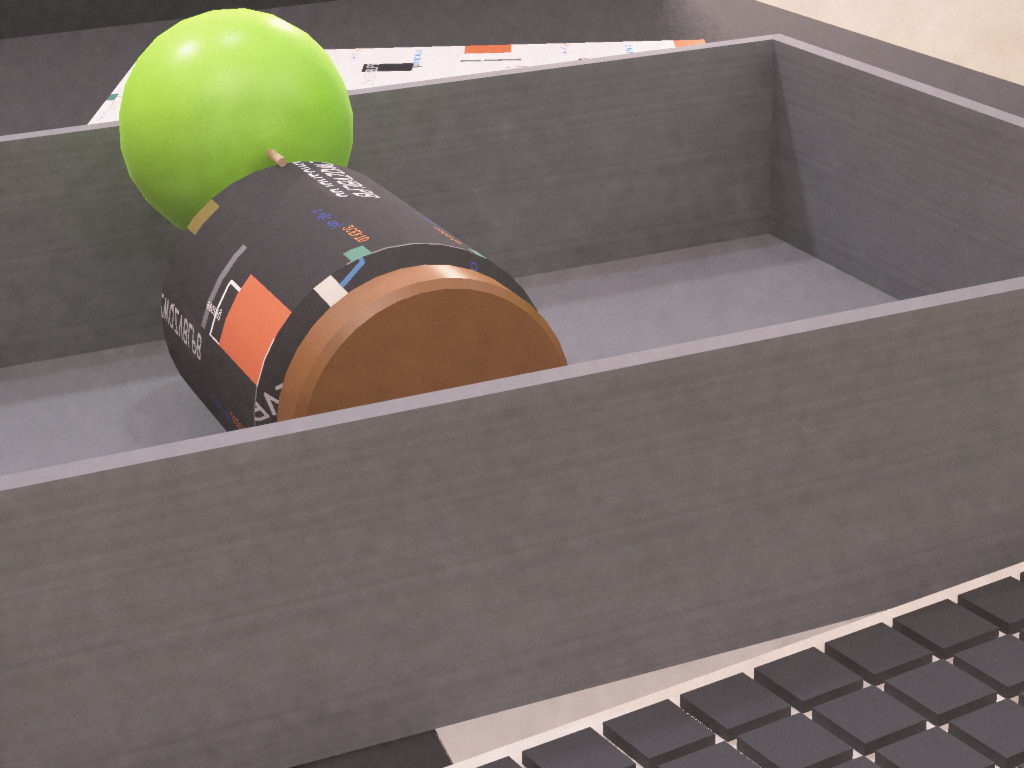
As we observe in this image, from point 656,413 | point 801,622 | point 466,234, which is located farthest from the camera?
point 466,234

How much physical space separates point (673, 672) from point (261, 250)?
0.150 metres

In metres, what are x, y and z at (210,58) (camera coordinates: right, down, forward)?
(-0.083, -0.090, 0.551)

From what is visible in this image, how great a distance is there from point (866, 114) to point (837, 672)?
0.292m

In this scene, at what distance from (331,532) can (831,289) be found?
12.36 inches

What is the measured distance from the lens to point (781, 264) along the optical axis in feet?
2.299

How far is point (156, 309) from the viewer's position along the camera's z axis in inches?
25.32

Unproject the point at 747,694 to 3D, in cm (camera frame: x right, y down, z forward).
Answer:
(4.8, 6.3, 40.8)

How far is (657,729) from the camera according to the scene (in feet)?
1.300

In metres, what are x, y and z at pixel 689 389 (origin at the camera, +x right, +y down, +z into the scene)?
(0.038, 0.001, 0.429)

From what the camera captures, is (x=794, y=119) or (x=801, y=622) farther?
(x=794, y=119)

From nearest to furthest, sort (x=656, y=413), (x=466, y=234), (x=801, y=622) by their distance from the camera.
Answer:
(x=656, y=413) → (x=801, y=622) → (x=466, y=234)

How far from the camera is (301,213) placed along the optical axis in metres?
0.510

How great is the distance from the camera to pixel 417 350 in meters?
0.467

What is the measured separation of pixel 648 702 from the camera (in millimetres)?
412

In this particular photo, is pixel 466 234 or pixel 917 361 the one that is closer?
pixel 917 361

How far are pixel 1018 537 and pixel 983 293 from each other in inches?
2.60

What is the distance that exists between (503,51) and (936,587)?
61.3 cm

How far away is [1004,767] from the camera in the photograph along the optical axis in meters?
0.385

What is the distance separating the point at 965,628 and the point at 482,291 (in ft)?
0.440

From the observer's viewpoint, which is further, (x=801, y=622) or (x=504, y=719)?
(x=801, y=622)

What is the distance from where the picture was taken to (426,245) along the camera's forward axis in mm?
481

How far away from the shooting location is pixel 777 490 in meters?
0.448
